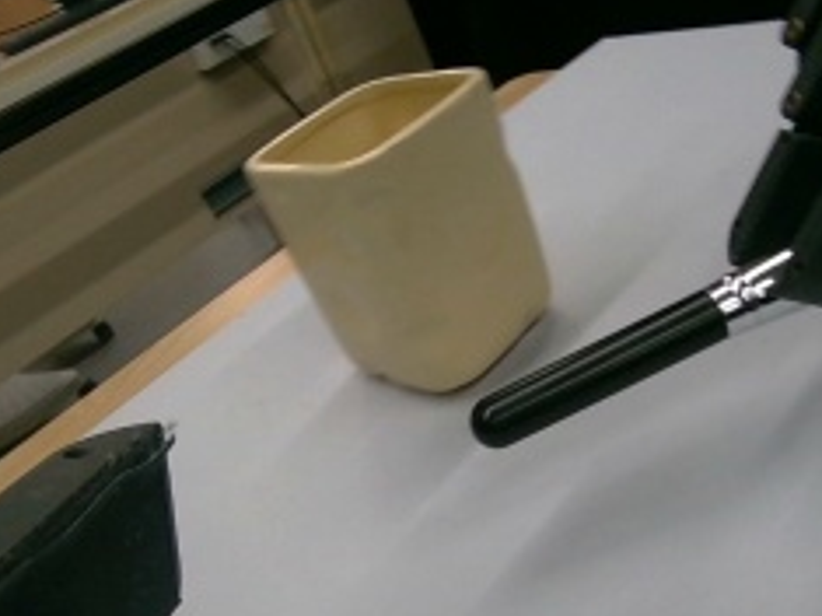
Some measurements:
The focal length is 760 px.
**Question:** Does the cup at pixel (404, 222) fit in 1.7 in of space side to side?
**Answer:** no

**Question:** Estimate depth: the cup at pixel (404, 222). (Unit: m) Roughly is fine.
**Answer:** around 0.27 m

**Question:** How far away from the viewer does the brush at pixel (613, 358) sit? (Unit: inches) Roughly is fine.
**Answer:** around 9 in

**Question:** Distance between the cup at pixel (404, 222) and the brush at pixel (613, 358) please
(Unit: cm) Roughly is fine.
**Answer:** around 10 cm

